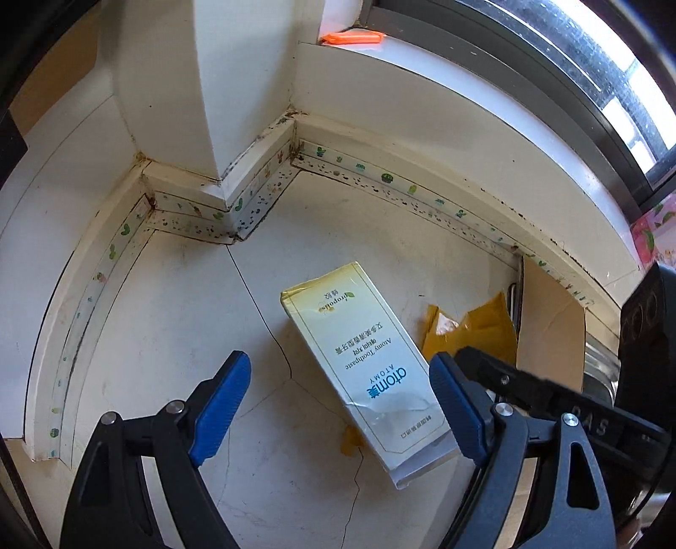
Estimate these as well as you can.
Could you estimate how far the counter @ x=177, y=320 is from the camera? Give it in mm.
About 157 mm.
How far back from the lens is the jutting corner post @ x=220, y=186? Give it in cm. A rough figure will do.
I'd say 15 cm.
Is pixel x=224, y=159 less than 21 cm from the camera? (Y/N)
Y
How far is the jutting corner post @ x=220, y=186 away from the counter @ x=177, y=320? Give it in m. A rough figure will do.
It comes to 0.10 m.
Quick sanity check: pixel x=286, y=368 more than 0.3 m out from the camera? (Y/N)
N
